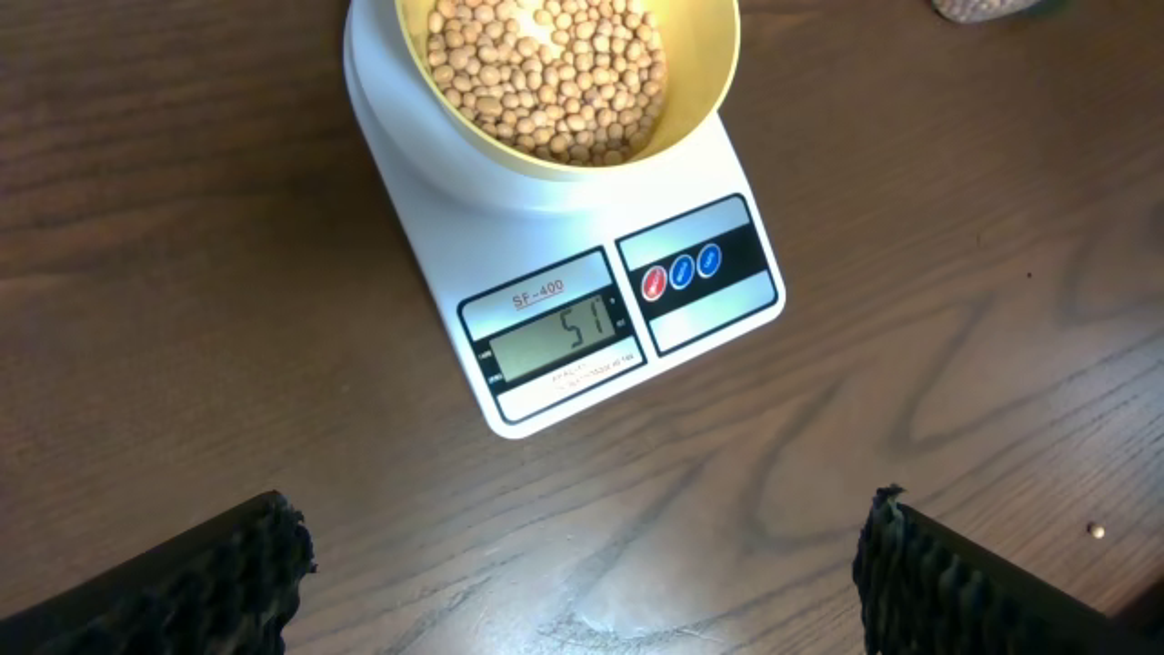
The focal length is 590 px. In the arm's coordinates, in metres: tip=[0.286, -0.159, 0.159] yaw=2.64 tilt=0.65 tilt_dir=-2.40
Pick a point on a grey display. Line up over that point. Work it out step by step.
Grey display: at (553, 337)
Where the gripper would land: (492, 462)
Gap right in the image ~ 0.022 m
Gap up in the image ~ 0.053 m
Image right, in the arm's axes = (cos(yaw), sin(yaw)) = (cos(2.64), sin(2.64)) = (-0.877, 0.481)
Image up, in the arm's axes = (-sin(yaw), cos(yaw)) = (-0.481, -0.877)
Move = gap right * image right + gap up * image up = 0.022 * (-0.877, 0.481) + 0.053 * (-0.481, -0.877) = (-0.045, -0.036) m
Target = tip + move = (0.286, -0.159) + (-0.045, -0.036) = (0.241, -0.195) m
Distance to move = sqrt((-0.045)**2 + (-0.036)**2) = 0.058 m
Already lined up (within 0.02 m)? 0.058 >= 0.02, so no
